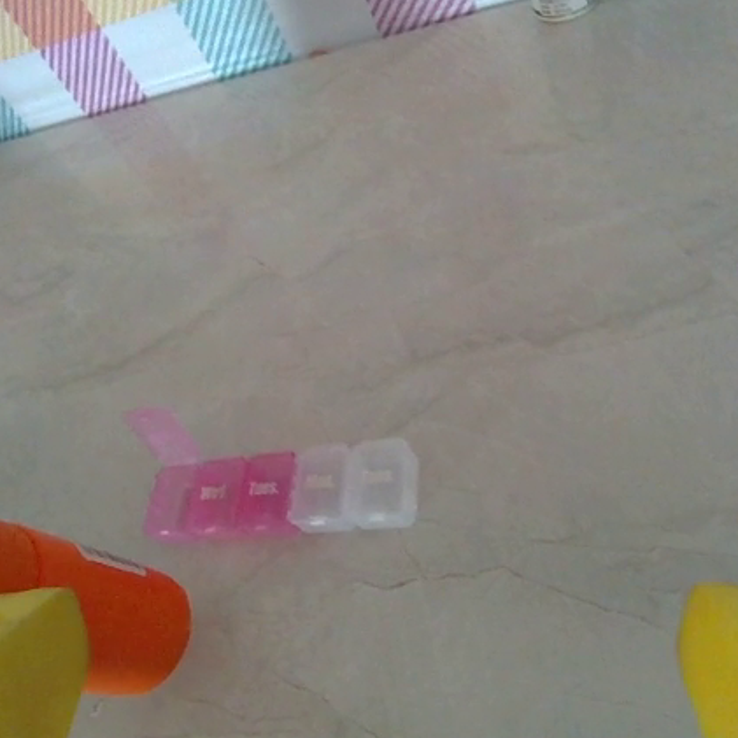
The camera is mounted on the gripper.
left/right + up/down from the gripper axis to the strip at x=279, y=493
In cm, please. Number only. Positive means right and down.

(-4.4, 12.9)

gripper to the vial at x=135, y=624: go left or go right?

left

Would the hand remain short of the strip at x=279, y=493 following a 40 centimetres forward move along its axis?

No

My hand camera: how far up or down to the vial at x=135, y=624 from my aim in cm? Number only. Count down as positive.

14.1

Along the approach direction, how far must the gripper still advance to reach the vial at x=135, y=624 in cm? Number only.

13.0

